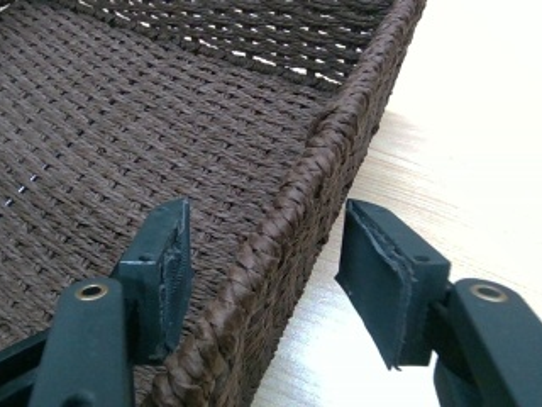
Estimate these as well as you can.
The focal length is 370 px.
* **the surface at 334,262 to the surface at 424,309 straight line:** 0.134m
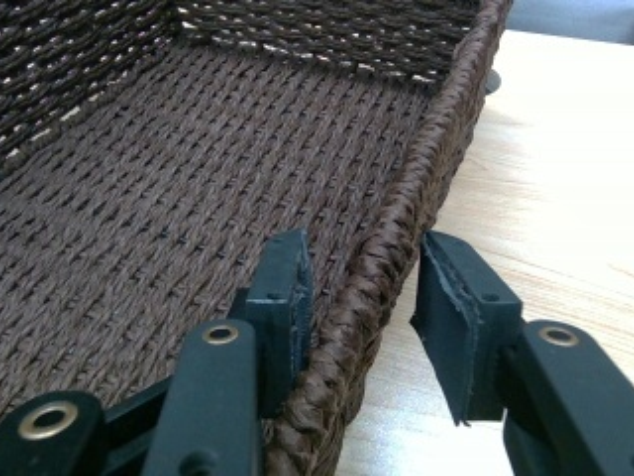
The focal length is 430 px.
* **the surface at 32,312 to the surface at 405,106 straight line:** 0.235m
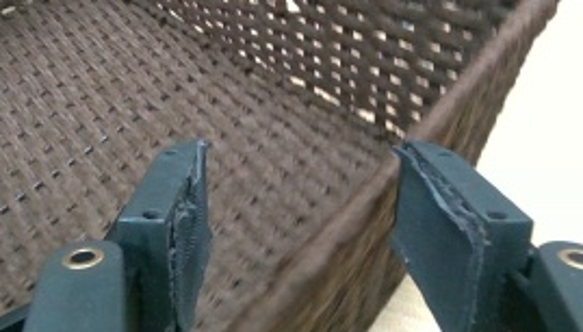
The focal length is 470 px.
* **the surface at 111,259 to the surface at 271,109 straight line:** 0.232m
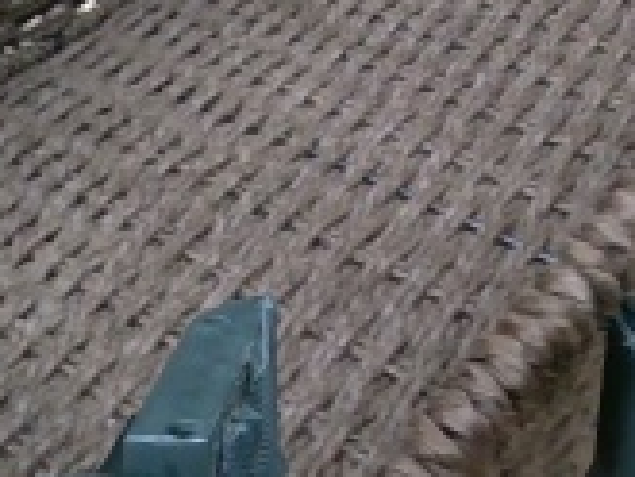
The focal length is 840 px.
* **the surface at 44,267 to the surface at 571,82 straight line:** 0.174m
